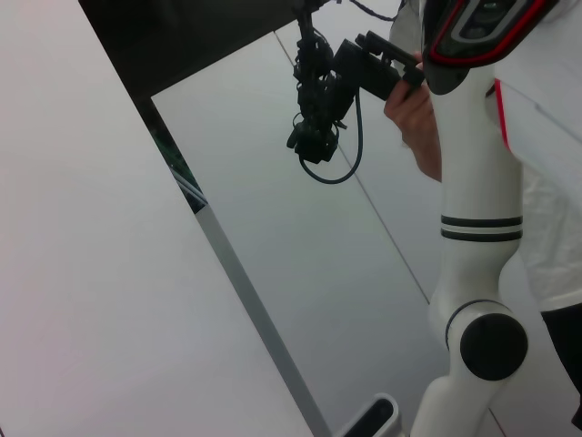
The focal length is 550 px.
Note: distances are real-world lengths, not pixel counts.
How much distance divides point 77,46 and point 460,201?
616 mm

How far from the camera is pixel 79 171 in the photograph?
81.3 centimetres

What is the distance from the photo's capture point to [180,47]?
234.9 centimetres

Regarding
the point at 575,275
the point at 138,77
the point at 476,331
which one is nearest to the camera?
the point at 476,331

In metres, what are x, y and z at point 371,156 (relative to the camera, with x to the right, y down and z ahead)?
(0.185, -0.138, 1.184)

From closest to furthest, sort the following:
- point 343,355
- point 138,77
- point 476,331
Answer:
point 476,331
point 343,355
point 138,77

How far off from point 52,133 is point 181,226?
231 mm

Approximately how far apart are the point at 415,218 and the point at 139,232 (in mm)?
597

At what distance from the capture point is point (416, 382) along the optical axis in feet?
3.624

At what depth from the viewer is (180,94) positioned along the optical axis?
3.912 ft

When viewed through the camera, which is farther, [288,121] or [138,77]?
[138,77]

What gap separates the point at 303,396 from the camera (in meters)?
1.077

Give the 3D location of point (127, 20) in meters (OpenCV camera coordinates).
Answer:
(-0.663, -0.845, 2.360)

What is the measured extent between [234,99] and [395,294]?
533 mm

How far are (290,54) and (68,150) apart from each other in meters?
0.584

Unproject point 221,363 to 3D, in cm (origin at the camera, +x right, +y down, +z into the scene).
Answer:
(-9.1, 20.5, 79.8)

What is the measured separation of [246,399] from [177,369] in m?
0.107

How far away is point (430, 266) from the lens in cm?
114.3

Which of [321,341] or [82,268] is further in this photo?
[321,341]

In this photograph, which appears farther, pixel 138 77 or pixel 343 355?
pixel 138 77

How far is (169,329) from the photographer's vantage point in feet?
2.615

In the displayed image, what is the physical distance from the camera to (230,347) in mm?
803

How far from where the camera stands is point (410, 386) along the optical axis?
1.102 metres
